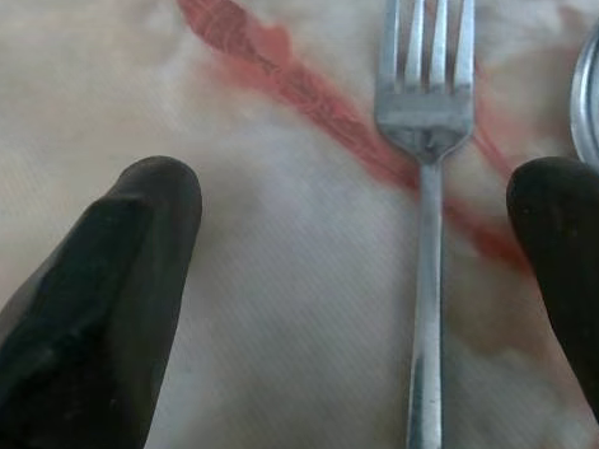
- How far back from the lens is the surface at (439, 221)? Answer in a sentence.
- Along the camera's viewing axis, the surface at (439, 221) is 11.0 centimetres out.
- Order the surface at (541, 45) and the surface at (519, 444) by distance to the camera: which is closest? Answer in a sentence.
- Of the two, the surface at (541, 45) and the surface at (519, 444), the one nearest the camera is the surface at (519, 444).
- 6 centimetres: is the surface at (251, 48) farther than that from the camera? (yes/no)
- yes
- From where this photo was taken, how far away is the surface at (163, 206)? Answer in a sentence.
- The depth of the surface at (163, 206) is 8.1 centimetres.
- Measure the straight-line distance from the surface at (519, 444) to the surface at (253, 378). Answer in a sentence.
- Going straight from the surface at (519, 444) to the surface at (253, 378) covers 4.9 centimetres.
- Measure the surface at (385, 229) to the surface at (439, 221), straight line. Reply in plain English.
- Straight-line distance, the surface at (385, 229) to the surface at (439, 221): 1.1 centimetres.
